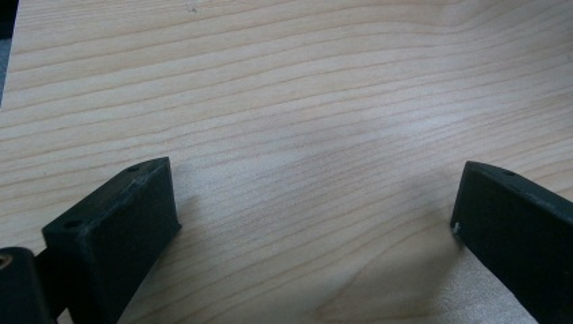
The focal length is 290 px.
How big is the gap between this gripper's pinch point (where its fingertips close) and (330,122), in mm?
25

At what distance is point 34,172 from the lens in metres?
0.10

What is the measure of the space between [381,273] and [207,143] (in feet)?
0.25

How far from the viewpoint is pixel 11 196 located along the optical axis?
3.95 inches

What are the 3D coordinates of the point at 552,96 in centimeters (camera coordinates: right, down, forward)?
(11.1, -2.7, 12.1)

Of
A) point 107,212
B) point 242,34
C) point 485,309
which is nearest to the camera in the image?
point 107,212

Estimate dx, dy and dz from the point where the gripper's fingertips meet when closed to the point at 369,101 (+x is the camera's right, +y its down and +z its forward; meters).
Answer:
(0.024, -0.032, 0.006)

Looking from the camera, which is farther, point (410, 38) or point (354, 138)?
point (410, 38)

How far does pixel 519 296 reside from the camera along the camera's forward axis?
6.8 centimetres

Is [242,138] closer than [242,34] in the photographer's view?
Yes

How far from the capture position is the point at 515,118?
4.60 inches

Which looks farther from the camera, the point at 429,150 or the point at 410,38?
the point at 410,38

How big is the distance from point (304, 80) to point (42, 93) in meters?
0.11

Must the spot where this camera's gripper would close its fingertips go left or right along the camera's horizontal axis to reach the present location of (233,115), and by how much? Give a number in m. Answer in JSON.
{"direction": "left", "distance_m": 0.031}

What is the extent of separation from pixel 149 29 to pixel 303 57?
0.07m

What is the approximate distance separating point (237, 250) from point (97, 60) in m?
0.10

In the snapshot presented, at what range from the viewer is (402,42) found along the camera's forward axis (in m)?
0.13

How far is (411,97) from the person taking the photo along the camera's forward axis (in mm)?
121

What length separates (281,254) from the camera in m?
0.09

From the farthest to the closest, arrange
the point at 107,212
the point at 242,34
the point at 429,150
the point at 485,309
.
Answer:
the point at 242,34 → the point at 429,150 → the point at 485,309 → the point at 107,212

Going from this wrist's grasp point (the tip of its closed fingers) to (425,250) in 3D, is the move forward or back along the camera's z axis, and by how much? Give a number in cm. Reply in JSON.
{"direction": "back", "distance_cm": 1.8}

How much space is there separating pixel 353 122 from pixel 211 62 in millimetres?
66

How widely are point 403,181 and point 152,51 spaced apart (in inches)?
4.65

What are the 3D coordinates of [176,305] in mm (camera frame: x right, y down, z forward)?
(-33, 43, 88)

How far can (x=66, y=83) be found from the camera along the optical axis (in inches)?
4.75

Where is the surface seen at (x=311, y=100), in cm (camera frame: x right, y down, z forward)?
(1.0, -2.5, 12.0)

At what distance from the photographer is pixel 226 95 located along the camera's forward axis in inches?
4.73
